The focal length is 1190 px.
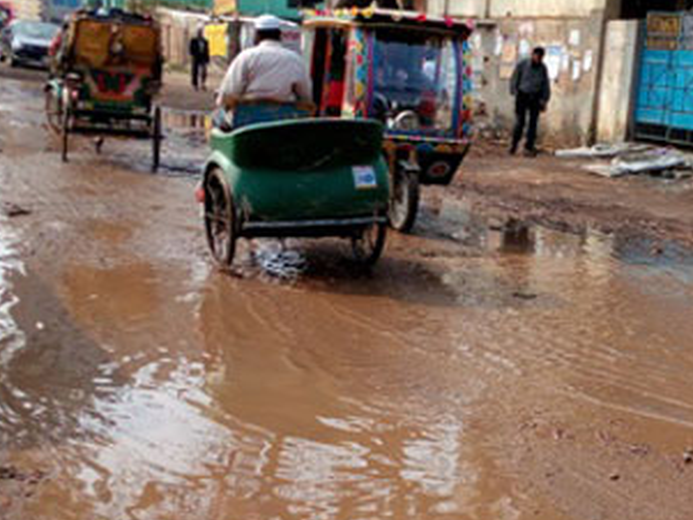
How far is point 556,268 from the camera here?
1004cm

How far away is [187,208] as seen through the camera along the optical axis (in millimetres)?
12416

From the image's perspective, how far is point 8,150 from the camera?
54.6 feet

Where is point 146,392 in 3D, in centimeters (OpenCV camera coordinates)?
(-99, 66, 611)

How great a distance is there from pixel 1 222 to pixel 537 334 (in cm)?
552

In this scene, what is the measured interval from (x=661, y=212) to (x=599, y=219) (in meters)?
1.32

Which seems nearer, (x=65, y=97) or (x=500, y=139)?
(x=65, y=97)

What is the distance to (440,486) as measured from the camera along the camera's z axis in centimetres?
486

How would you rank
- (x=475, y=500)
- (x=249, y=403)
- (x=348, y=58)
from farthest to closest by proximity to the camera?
(x=348, y=58) > (x=249, y=403) > (x=475, y=500)

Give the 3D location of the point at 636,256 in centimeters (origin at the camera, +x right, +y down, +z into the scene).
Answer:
(269, -4, 1086)

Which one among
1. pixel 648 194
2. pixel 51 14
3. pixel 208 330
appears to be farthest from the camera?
pixel 51 14

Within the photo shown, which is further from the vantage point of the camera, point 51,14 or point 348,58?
point 51,14

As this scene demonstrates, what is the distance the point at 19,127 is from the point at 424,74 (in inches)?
393

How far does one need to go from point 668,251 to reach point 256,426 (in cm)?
665

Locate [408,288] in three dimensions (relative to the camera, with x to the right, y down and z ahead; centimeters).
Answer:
(46, 21, 884)

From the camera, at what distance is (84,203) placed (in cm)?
1228

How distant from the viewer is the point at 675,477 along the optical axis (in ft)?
16.4

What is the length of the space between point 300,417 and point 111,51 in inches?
469

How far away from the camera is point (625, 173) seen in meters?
18.4

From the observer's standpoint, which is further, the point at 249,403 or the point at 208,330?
the point at 208,330

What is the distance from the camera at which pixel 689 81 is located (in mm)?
19695

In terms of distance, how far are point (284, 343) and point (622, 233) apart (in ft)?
20.2

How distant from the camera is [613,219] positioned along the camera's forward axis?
13.3 metres
